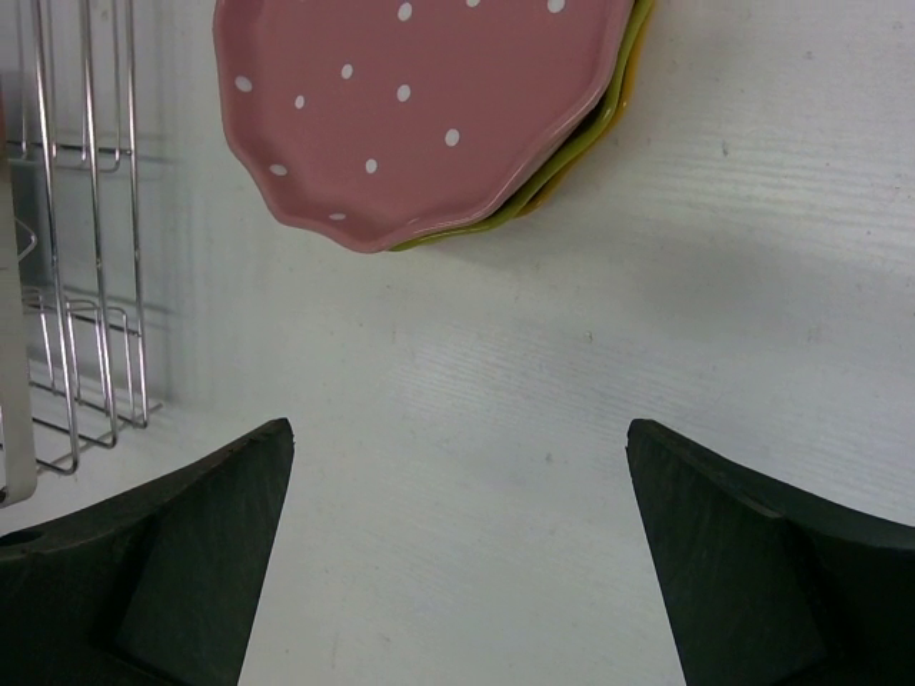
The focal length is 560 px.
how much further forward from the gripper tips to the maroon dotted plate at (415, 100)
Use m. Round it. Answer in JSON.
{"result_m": 0.13}
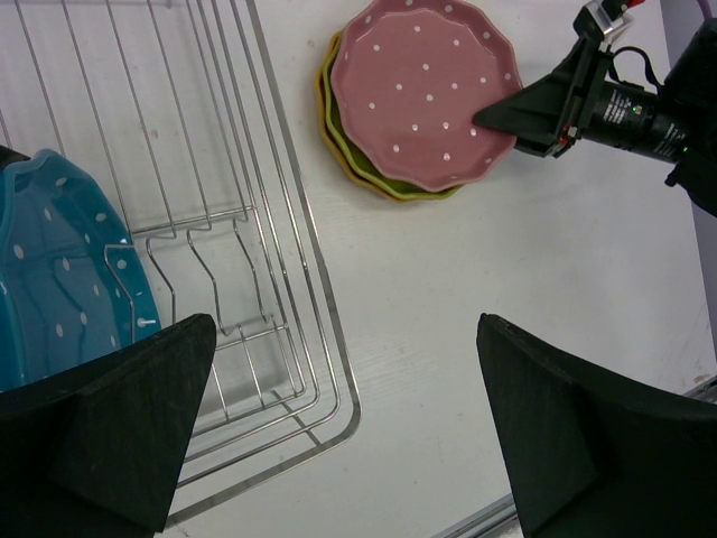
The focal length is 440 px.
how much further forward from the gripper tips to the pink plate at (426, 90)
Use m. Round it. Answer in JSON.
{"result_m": 0.33}
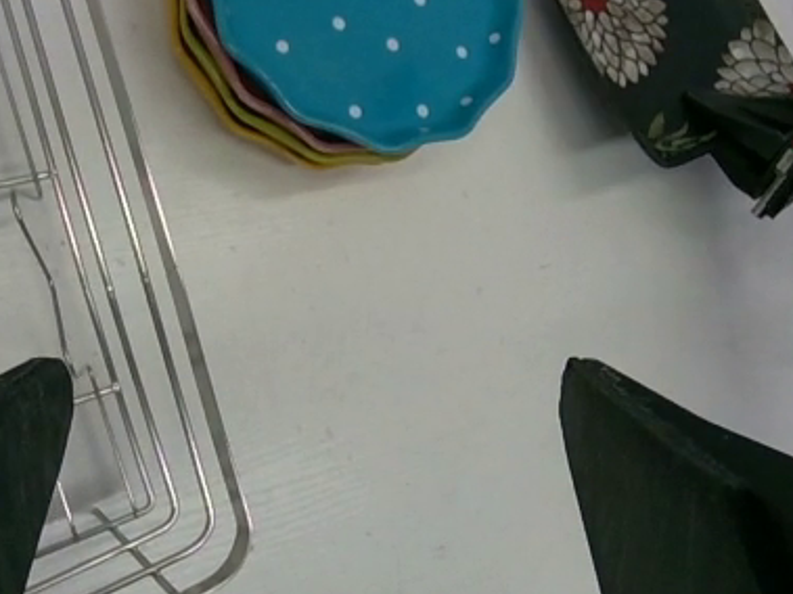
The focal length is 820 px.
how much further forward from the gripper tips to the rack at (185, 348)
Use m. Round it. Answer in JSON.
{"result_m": 0.17}
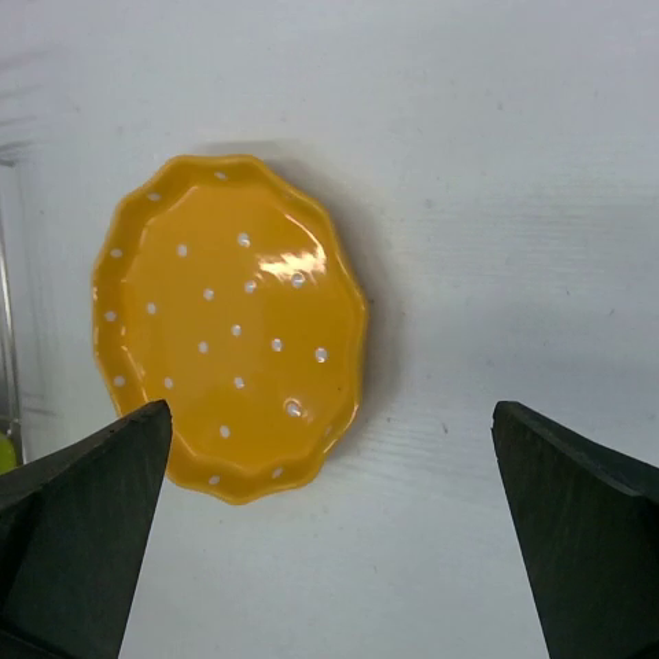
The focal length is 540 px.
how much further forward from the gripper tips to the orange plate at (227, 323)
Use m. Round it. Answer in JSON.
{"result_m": 0.13}
